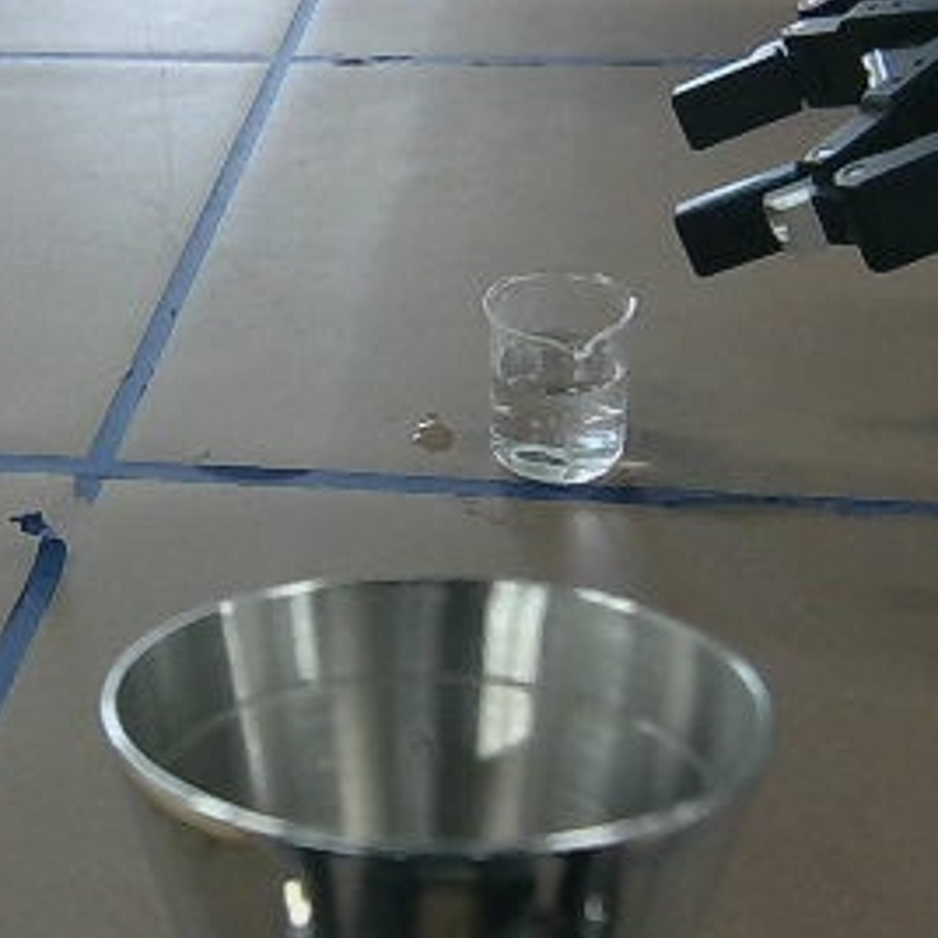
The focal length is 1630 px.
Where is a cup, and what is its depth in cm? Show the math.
Location: (540, 341)
Edges: (491, 378), (624, 378)
Apparent span = 624 - 491 = 133 px
Real span ≈ 4.4 cm
Distance = focal length * real span / apparent span = 1630 * 4.4 / 133 = 53.9 cm
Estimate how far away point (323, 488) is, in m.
0.557
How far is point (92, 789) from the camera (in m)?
0.441
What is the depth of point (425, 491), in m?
0.552
